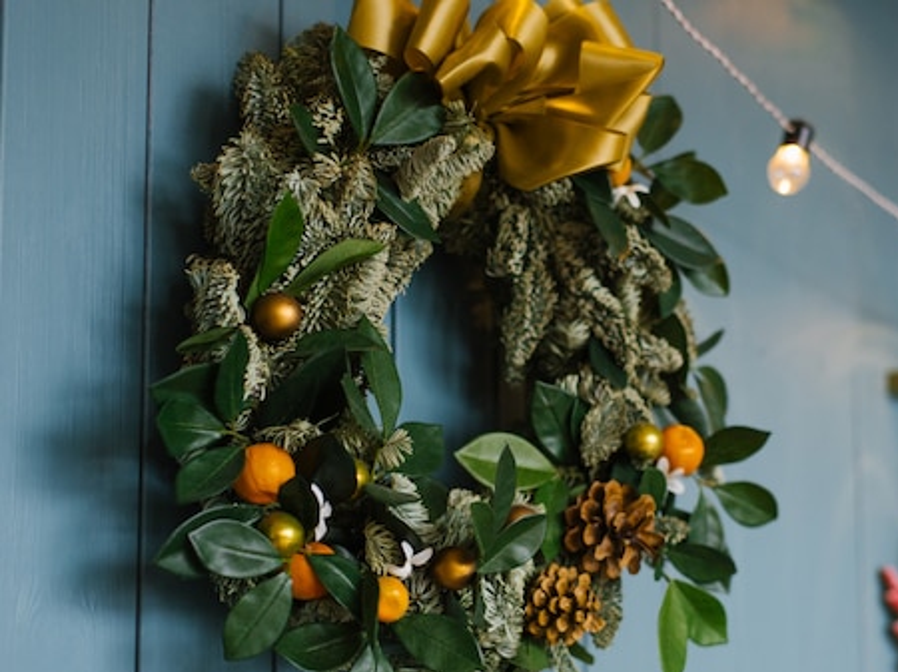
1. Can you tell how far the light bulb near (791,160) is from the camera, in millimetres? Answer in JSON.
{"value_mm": 1658}
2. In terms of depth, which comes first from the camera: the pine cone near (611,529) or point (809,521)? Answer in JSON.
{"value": "pine cone near (611,529)"}
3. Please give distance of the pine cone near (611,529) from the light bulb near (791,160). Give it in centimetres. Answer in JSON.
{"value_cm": 37.2}
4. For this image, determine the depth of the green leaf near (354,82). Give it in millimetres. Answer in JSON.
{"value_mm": 1368}
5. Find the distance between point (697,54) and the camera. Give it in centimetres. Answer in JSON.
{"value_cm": 178.0}
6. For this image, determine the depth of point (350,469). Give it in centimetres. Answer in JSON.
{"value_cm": 132.4}
